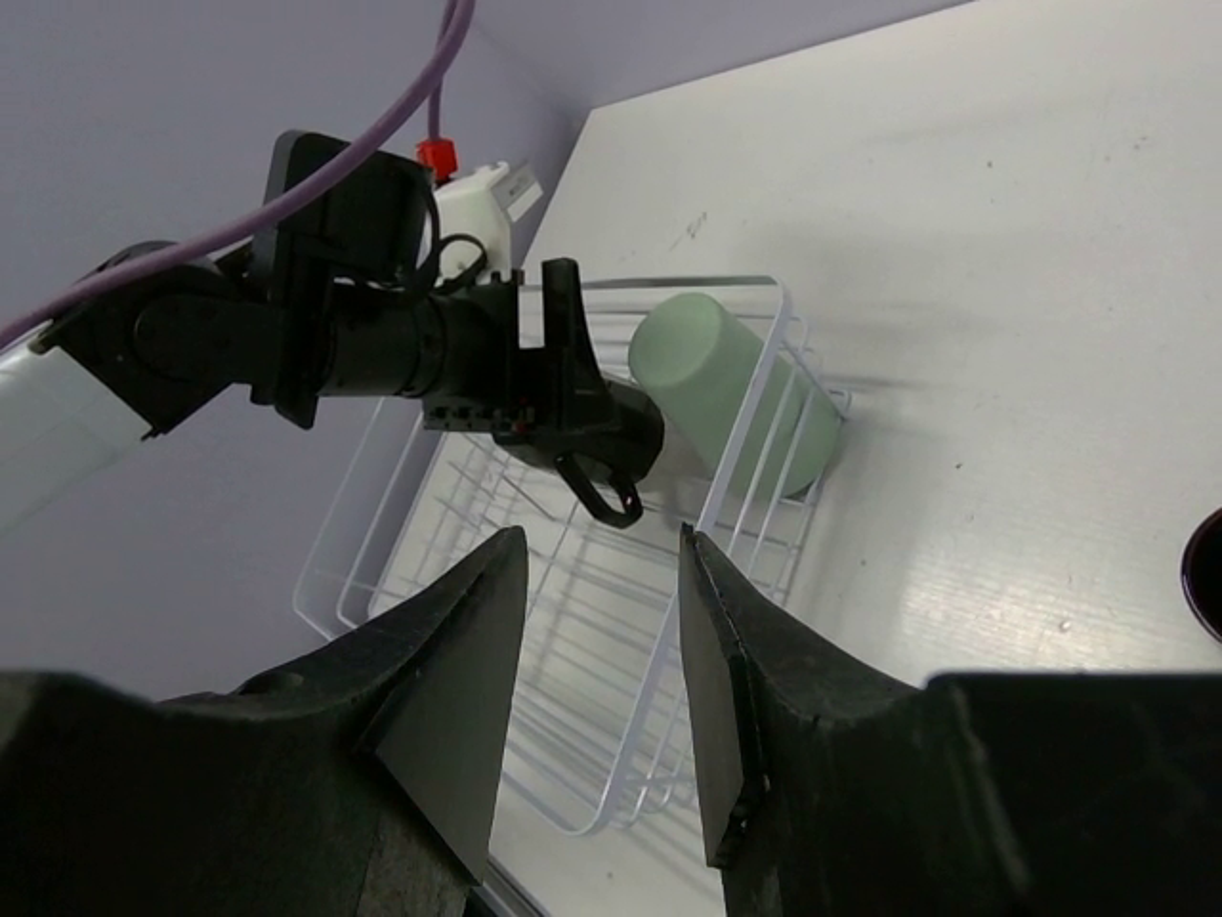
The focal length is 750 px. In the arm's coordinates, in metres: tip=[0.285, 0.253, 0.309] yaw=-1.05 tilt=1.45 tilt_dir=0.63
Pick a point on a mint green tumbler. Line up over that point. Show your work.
Mint green tumbler: pixel (694, 358)
Spot straight below the gripper: (1052, 746)
Gap right in the picture ≈ -0.085 m
Gap up in the picture ≈ 0.181 m
Picture right, in the arm's axes = (cos(yaw), sin(yaw)) = (cos(-1.05), sin(-1.05)) = (0.498, -0.867)
Picture up, in the arm's axes = (-sin(yaw), cos(yaw)) = (0.867, 0.498)
Move = gap right · picture right + gap up · picture up = -0.085 · (0.498, -0.867) + 0.181 · (0.867, 0.498) = (0.115, 0.164) m
Goal = tip + move = (0.285, 0.253) + (0.115, 0.164) = (0.400, 0.417) m
Distance to move = √(0.115² + 0.164²) = 0.200 m
Lined up already (within 0.02 m)? 0.200 ≥ 0.02, so no
